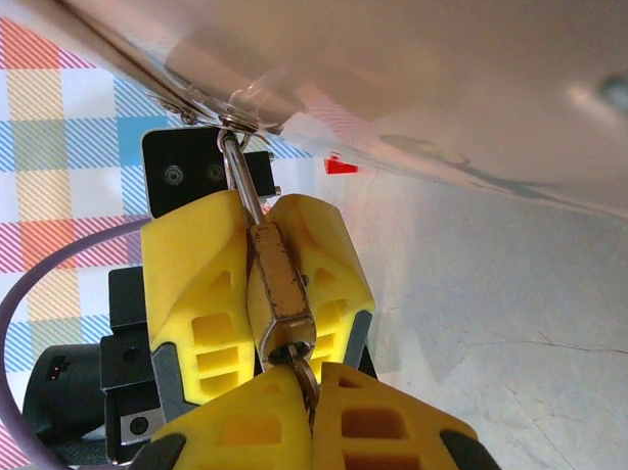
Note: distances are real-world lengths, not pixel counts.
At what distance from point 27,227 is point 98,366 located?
0.624 meters

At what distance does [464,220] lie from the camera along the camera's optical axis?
22.1 cm

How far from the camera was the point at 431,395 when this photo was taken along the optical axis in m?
0.280

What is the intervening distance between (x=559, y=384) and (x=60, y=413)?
0.722 ft

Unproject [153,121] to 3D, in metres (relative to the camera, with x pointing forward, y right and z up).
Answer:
(0.713, -0.288, 0.205)

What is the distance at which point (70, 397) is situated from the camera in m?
0.189

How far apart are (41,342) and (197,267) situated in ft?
2.561

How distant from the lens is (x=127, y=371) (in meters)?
0.138

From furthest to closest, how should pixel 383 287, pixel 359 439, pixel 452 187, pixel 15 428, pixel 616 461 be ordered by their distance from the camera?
pixel 383 287 → pixel 452 187 → pixel 15 428 → pixel 616 461 → pixel 359 439

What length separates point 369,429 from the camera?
0.239ft

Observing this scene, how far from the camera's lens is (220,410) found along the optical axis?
0.070m

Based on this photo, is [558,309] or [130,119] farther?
[130,119]

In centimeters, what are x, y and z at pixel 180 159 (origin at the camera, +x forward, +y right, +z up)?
(17.1, -5.7, 3.2)

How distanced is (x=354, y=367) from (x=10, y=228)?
0.775 metres

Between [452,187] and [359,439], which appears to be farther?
[452,187]

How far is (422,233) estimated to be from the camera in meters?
0.274

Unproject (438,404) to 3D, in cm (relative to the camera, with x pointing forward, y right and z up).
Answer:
(26.9, 8.3, -11.3)

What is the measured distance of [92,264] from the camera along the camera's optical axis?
2.300 ft

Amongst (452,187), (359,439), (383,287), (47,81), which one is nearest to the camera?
(359,439)

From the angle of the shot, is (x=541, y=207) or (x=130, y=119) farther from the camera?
(x=130, y=119)

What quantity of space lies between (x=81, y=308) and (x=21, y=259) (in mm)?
131

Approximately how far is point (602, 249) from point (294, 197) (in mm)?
110

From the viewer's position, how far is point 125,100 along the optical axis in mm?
704
